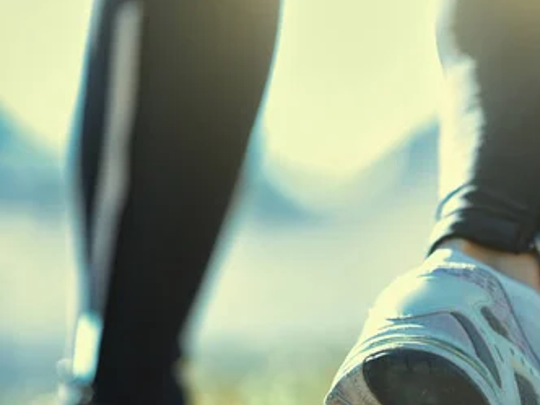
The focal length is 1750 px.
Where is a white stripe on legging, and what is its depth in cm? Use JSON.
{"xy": [116, 145], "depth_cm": 124.9}
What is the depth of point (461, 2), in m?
0.97
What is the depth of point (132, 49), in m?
1.21
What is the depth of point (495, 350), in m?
0.85
